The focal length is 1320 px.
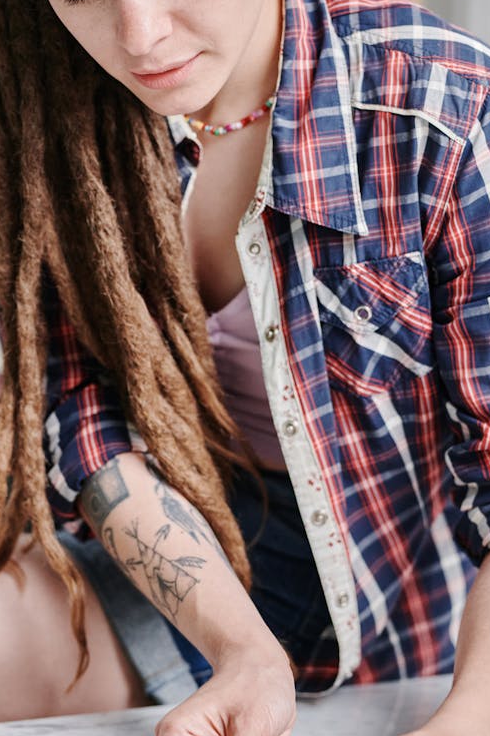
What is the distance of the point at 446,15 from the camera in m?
4.68

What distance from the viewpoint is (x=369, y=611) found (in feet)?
4.25

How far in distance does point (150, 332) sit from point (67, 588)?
0.26 metres

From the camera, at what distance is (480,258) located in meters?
1.18

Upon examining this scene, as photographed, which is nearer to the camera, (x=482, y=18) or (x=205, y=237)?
(x=205, y=237)

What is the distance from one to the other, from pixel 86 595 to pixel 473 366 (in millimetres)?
452

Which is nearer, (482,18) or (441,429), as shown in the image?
(441,429)

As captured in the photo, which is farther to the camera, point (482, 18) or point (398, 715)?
point (482, 18)

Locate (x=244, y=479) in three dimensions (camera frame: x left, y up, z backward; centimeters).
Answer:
(0, -12, -139)

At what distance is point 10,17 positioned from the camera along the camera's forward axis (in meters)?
1.28

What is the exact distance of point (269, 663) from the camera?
42.4 inches

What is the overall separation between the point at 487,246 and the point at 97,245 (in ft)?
1.19

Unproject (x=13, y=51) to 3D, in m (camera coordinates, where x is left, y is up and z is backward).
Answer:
(0.22, 0.30, -1.28)

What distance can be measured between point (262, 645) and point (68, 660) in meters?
0.26

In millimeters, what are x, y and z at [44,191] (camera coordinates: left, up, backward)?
(193, 169, -1269)

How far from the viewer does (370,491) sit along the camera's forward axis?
1294mm

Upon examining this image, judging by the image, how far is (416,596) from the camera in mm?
1382

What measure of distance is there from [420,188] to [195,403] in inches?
11.8

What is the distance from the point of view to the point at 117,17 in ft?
3.46

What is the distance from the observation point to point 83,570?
135 cm

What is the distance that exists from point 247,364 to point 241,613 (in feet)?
0.95
